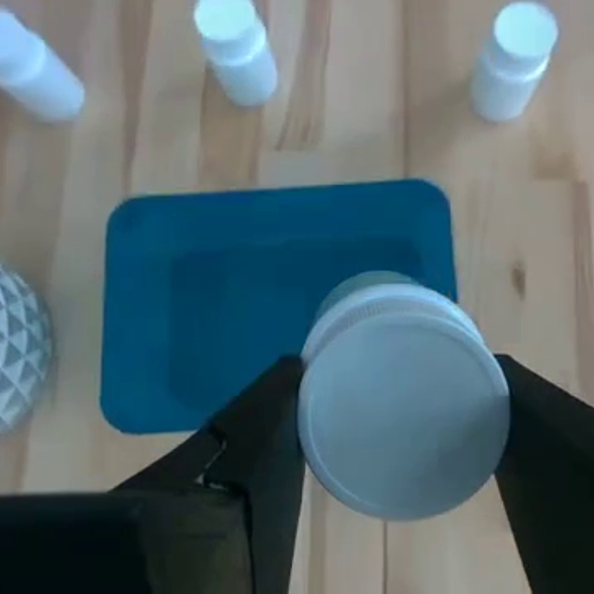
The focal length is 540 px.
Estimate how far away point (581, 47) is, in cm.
37.4
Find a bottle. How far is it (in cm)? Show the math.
Location: (18, 63)
Opposite edges: (3, 89), (43, 41)
Span in pixels = sqrt((43 - 3)^2 + (89 - 41)^2) = 62 px
True span ≈ 3.9 cm
Depth = focal length * true span / span in pixels = 540 * 3.9 / 62 = 34.0 cm
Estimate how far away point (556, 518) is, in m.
0.075
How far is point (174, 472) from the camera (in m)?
0.061
